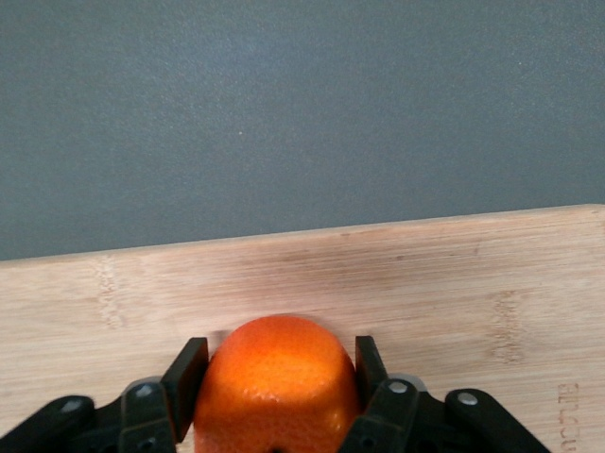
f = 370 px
Estimate the camera's range to the point at [147, 125]. I need it in cm. Roughly is fine. Return JSON.
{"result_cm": 17}
i need the depth for the point at [214, 173]
I need it in cm. Roughly is fine. Return JSON.
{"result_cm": 17}
Say the depth of the point at [485, 201]. I need it in cm. Roughly is fine. Return JSON.
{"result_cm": 18}
How far away does the point at [560, 53] sit from the point where this was shot in cm? Roughly is fine. Return JSON.
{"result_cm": 17}
How far off is the point at [527, 16] from whoever took this picture in cm? Roughly is fine. Return JSON.
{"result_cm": 17}
Given 10 centimeters, is the point at [30, 54] nearer the camera than that? Return JSON.
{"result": false}
